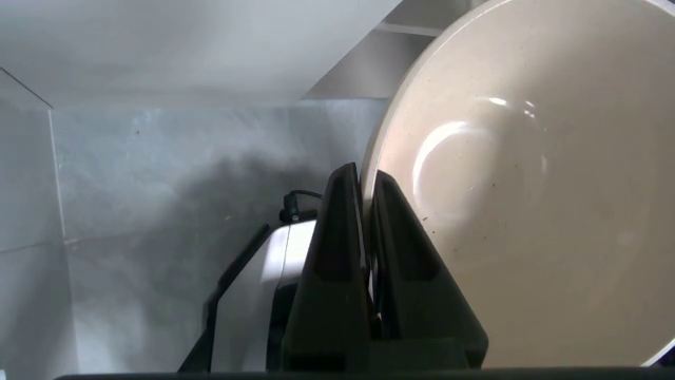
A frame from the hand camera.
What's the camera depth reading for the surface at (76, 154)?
around 24.3 inches
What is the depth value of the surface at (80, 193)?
around 24.4 inches
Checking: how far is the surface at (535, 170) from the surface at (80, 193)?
around 28.5 inches
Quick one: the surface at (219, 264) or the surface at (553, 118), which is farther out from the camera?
the surface at (219, 264)
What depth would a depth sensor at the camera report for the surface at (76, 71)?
around 14.2 inches
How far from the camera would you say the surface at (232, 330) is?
around 20.5 inches
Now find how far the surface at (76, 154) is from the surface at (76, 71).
around 12.9 inches
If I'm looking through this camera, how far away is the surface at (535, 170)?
around 6.5 inches
